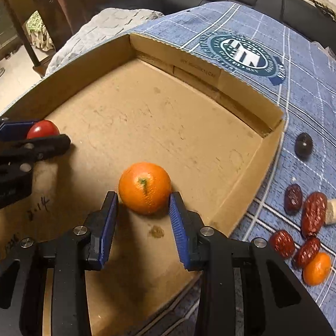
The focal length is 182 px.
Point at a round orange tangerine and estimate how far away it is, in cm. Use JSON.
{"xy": [145, 188], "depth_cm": 10.7}
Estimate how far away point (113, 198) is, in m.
0.107
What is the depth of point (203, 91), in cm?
18.0
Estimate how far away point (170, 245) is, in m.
0.116
